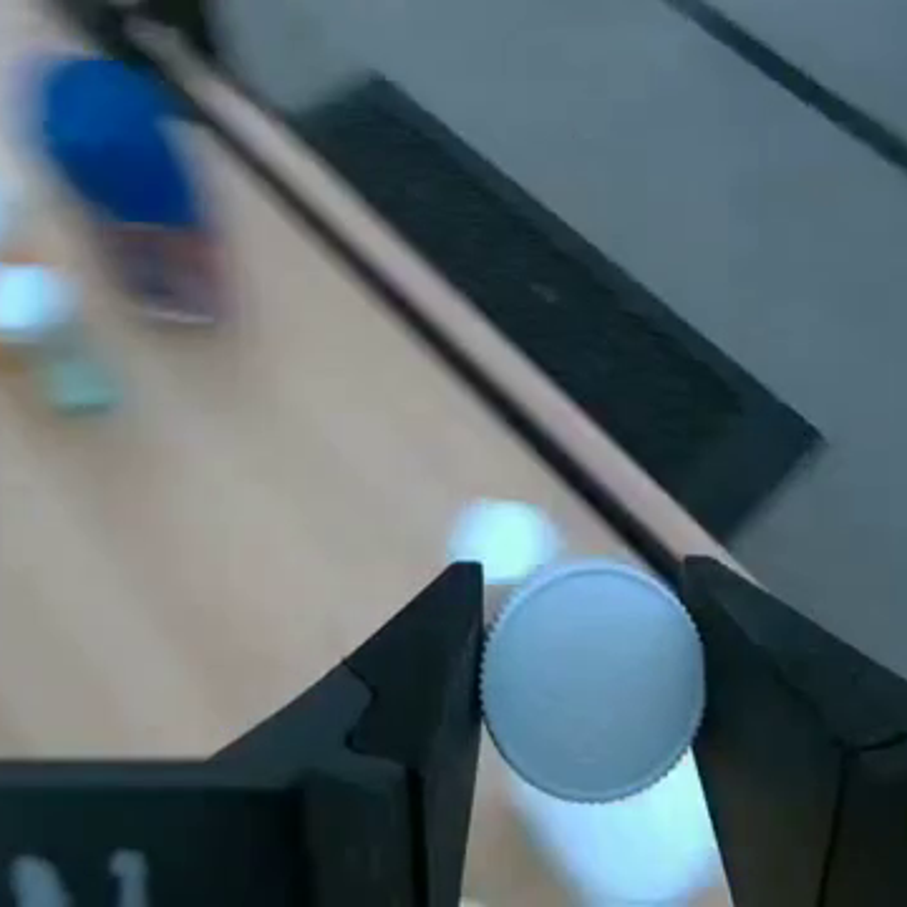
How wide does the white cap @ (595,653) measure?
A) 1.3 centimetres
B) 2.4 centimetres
B
